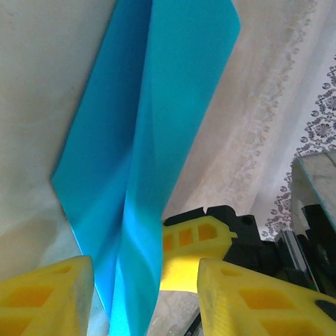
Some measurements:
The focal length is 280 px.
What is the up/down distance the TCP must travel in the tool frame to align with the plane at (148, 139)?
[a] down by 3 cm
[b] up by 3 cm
[b]
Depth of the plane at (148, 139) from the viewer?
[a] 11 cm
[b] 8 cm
[a]
